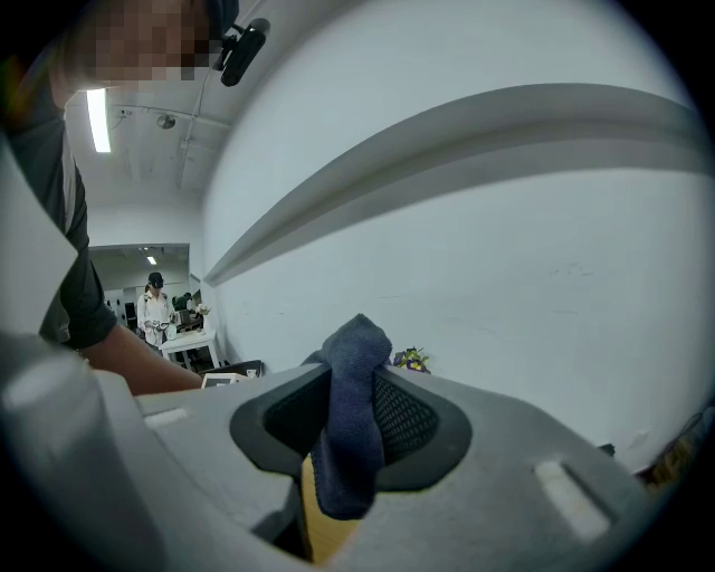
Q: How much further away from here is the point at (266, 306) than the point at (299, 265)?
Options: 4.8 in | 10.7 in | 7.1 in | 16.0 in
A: 10.7 in
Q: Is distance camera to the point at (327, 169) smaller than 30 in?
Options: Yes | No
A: Yes
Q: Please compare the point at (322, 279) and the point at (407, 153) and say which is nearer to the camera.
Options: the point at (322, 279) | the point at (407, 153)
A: the point at (407, 153)
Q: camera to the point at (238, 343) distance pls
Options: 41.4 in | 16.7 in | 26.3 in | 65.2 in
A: 65.2 in
